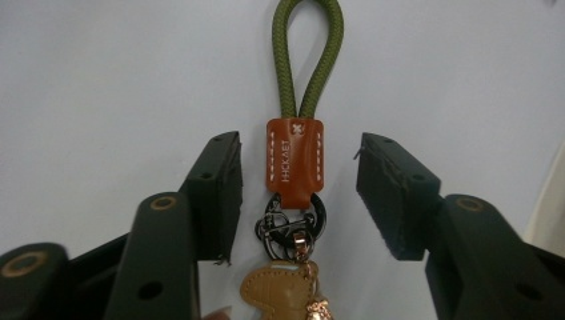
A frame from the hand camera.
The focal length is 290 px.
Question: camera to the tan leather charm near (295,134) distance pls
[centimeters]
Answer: 12.8

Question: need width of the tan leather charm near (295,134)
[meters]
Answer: 0.025

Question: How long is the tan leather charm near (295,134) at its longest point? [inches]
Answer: 1.6

